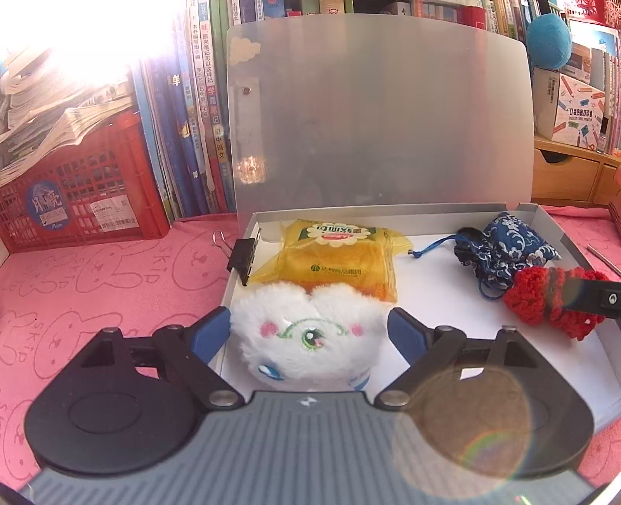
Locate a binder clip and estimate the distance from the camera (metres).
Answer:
(243,256), 0.208 metres

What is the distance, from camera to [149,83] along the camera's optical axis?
0.217 metres

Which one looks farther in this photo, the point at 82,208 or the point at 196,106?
the point at 82,208

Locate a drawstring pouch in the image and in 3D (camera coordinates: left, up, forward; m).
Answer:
[504, 248], at (-0.157, -0.004, 0.195)

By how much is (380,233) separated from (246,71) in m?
0.187

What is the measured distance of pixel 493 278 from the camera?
0.189 m

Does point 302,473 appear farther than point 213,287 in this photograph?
No

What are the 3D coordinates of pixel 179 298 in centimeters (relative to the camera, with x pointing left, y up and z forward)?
(10.9, -4.5, 22.2)

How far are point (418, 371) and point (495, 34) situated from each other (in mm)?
327

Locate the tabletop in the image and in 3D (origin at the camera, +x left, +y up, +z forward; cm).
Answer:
(97,280), at (22.3, -3.8, 24.3)

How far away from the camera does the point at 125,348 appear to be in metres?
0.074

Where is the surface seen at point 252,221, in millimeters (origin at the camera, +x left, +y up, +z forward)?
(49, 19, 244)

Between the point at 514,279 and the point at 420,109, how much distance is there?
0.175 meters

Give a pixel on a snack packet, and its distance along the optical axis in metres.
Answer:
(333,256), 0.190 metres

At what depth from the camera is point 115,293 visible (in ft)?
0.749

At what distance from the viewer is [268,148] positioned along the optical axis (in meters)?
0.253

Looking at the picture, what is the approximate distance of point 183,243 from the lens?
0.283 m

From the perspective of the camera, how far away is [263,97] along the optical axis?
23.8cm

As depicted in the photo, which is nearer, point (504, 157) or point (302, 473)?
point (302, 473)

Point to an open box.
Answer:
(574, 248)

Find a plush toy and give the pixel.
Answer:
(310, 333)

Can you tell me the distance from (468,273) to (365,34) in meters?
0.237

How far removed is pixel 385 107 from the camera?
245mm
